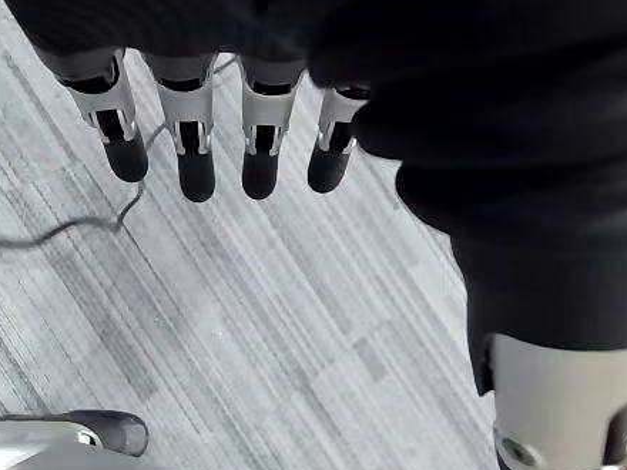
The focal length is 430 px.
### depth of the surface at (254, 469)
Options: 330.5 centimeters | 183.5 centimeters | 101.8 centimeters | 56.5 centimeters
56.5 centimeters

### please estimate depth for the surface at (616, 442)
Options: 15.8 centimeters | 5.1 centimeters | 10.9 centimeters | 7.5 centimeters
7.5 centimeters

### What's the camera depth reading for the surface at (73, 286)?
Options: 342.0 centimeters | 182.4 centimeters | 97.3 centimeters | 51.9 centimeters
51.9 centimeters

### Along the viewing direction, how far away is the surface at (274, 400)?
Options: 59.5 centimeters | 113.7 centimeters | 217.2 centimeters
59.5 centimeters

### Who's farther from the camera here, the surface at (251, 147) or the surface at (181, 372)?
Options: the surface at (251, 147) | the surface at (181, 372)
the surface at (181, 372)

